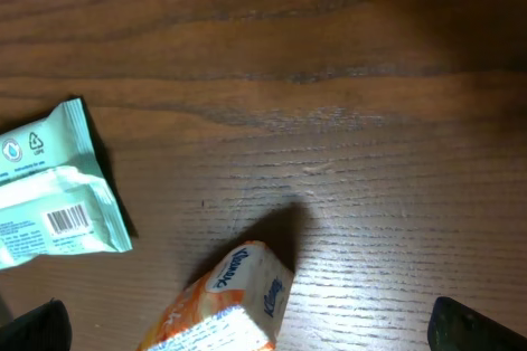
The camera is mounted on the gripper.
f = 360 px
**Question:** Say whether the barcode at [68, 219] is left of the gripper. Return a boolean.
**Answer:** true

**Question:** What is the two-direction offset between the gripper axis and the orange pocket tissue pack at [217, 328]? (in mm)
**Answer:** 10 to the left, 33 down

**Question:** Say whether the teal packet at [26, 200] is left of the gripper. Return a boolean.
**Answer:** true

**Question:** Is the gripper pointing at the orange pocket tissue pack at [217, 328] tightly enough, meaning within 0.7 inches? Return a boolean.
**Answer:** false

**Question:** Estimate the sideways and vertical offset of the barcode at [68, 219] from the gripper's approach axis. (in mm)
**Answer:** 98 to the left, 23 down

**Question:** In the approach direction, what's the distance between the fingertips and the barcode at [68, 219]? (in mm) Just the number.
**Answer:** 106

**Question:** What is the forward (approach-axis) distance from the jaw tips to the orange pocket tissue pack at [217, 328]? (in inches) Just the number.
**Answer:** 1.4

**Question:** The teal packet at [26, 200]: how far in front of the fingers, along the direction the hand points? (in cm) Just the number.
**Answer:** 11.2

